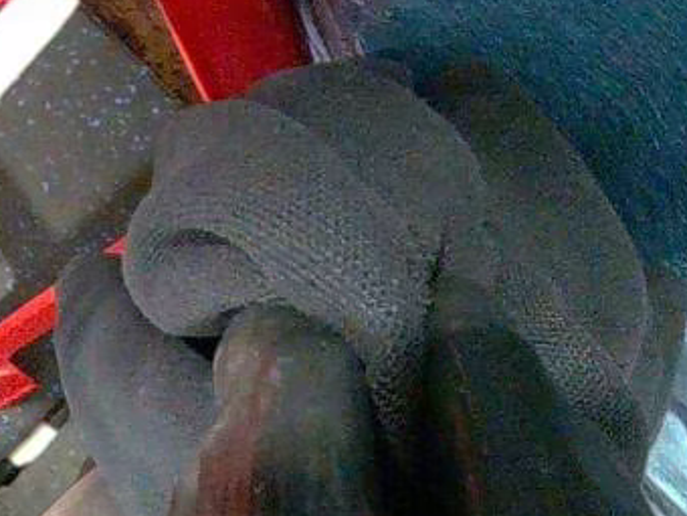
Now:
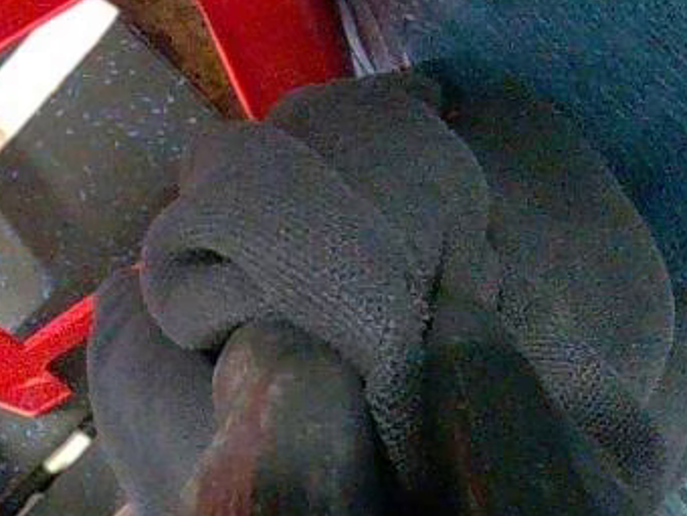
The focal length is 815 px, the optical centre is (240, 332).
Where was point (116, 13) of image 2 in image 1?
[76, 1]
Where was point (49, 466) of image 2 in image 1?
[14, 459]
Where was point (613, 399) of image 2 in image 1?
on the gripper
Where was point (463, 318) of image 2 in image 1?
on the gripper
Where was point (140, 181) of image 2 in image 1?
[103, 171]
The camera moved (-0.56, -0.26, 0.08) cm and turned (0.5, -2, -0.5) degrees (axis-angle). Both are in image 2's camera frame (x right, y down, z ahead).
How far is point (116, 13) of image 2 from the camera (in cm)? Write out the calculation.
In image 1: (76, 1)
Lens distortion: small
Without the rotation = (76, 1) rotated by (-0.5, 2, 0.5) degrees = (109, 10)
Disparity in x = 109 - 116 = -7 px, too small to triangulate
Depth ≈ 68.9 cm
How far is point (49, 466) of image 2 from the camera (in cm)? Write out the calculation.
In image 1: (14, 459)
Lens distortion: small
Without the rotation = (14, 459) rotated by (-0.5, 2, 0.5) degrees = (43, 463)
Disparity in x = 43 - 49 = -6 px, too small to triangulate
Depth ≈ 67.3 cm
